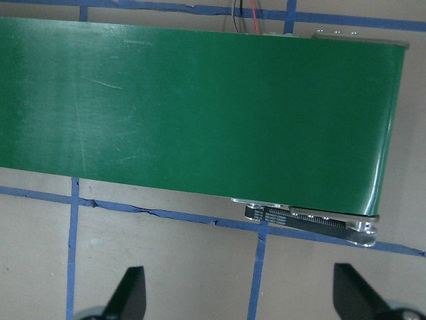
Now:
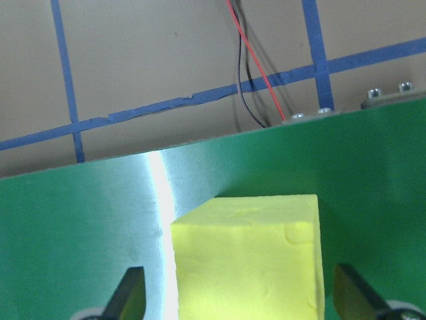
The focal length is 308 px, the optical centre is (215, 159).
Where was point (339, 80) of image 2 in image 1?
[299, 27]
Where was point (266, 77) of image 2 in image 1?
[254, 9]
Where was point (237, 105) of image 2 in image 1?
[226, 24]
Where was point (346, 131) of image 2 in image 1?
[298, 47]
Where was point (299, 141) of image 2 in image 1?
[270, 46]
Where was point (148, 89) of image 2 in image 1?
out of view
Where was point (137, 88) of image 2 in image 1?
out of view
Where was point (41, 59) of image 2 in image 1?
out of view
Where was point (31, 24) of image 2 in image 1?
out of view
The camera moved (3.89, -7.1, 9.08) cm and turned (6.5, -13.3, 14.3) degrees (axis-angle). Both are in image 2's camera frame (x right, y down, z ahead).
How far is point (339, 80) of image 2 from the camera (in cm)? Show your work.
Match in image 1: (299, 27)
Lens distortion: small
Without the rotation = (299, 27) rotated by (-6.5, 13.3, -14.3) degrees = (342, 32)
Disparity in y = 32 − 80 = -48 px
Pixels from centre = 32 − 159 = -127 px
Depth = (focal length × move down − pixels from centre × move ahead) / disparity = (308 × (-7.1) − (-127) × 9.08) / (-48) = (-2186.8 − (-1153.16)) / (-48) = -1033.64 / (-48) = 21.5 cm
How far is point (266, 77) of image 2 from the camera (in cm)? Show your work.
Match in image 1: (254, 9)
Lens distortion: small
Without the rotation = (254, 9) rotated by (-6.5, 13.3, -14.3) degrees = (291, 31)
Disparity in y = 31 − 77 = -46 px
Pixels from centre = 31 − 159 = -128 px
Depth = (focal length × move down − pixels from centre × move ahead) / disparity = (308 × (-7.1) − (-128) × 9.08) / (-46) = (-2186.8 − (-1162.24)) / (-46) = -1024.56 / (-46) = 22.3 cm
